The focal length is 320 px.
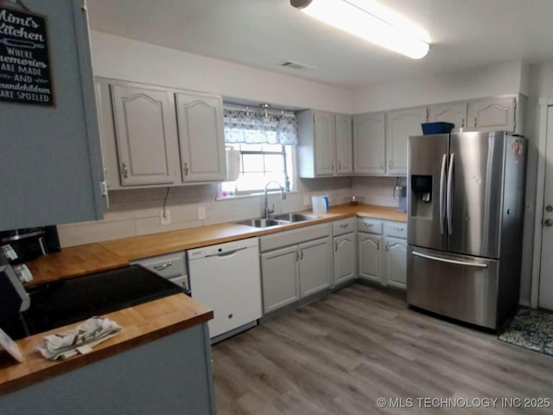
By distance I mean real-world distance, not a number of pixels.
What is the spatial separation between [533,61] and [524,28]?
1024 millimetres

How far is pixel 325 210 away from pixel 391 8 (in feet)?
7.28

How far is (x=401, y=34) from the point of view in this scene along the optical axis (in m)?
2.24

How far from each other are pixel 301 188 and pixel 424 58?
186 cm

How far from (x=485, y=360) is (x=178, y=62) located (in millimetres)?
3316

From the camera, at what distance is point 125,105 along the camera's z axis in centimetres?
232

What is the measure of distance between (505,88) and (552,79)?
41cm

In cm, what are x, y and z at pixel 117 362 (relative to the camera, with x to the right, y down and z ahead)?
(-53, 52, 107)

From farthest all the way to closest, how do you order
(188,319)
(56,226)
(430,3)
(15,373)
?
(56,226) → (430,3) → (188,319) → (15,373)

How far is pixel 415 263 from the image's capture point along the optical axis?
311 centimetres

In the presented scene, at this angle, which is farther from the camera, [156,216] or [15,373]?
[156,216]

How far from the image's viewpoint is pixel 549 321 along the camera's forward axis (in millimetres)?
2918

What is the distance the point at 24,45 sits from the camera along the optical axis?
0.79 meters

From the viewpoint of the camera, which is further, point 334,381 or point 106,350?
point 334,381

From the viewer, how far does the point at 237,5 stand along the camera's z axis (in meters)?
1.88

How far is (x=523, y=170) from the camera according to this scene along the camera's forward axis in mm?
3010

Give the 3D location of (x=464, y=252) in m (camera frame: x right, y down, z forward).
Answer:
(1.62, 0.38, 2.76)

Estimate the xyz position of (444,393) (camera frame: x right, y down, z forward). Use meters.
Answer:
(1.06, 1.18, 2.02)

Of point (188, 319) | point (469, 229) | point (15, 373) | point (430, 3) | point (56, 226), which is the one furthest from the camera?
point (469, 229)

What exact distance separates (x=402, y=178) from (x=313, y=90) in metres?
1.55

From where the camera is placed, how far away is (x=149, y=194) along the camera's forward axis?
2760 millimetres

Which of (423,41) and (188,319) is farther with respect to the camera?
(423,41)

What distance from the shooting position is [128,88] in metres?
2.33
